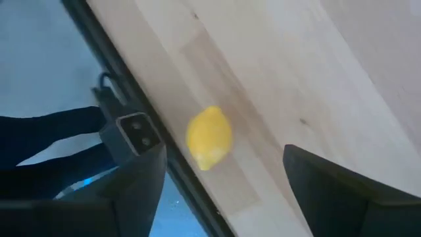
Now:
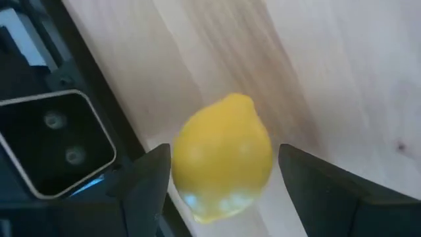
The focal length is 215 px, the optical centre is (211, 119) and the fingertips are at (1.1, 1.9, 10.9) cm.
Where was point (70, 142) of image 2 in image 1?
[143, 135]
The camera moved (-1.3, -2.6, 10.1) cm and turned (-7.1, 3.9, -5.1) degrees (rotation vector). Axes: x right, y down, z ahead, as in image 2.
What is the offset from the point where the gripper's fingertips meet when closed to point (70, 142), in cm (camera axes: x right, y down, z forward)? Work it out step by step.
Match in image 1: (143, 135)
Lens distortion: small
Corrected for the turn = (143, 135) rotated by (7.1, -3.9, 5.1) degrees = (127, 101)
Parallax in x = 127 - 70 = 57 px
Pixels from centre = 127 - 211 = -84 px
Depth = (focal length * move right - pixels from centre * move ahead) / parallax = (215 * (-1.3) - (-84) * 10.1) / 57 = (-279.5 - (-848.4)) / 57 = 568.9 / 57 = 10.0 cm
Right of the camera = (x - centre x) * depth / focal length = (70 - 211) * 10.0 / 215 = -6.6 cm
Down from the camera = (y - centre y) * depth / focal length = (142 - 119) * 10.0 / 215 = 1.1 cm
Offset = (right, down, depth) - fingertips = (-6.6, 1.1, 10.0) - (1.1, 1.9, 10.9) = (-7.7, -0.8, -0.9) cm
If I closed now, would that point be between the fingertips? no
